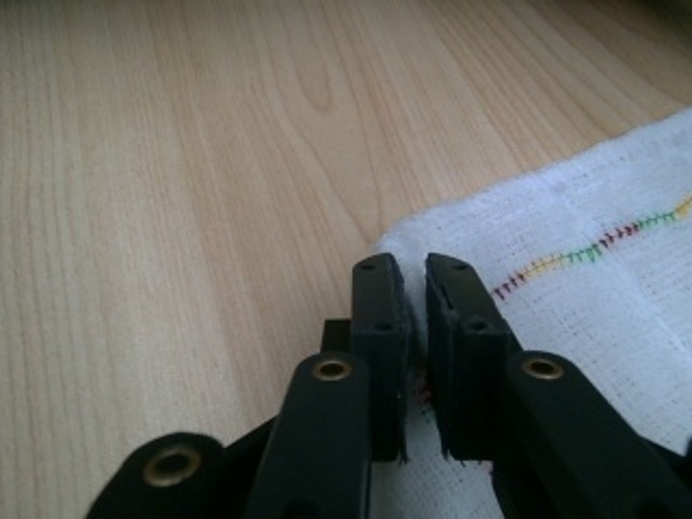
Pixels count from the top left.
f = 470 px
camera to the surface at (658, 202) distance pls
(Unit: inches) 4.8 inches.
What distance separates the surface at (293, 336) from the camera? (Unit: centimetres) 11.1 centimetres.
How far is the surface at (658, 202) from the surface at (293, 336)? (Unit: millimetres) 103 millimetres.
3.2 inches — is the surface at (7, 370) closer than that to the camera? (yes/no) No.
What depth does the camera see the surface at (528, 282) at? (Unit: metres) 0.099 metres.
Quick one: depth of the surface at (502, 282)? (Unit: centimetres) 9.9 centimetres.
